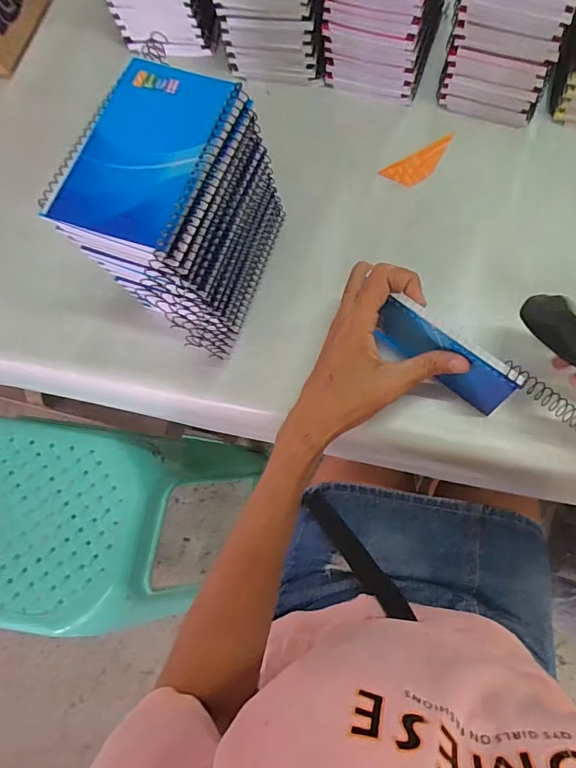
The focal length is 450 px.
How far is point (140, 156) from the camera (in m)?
0.283
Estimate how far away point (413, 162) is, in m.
0.449
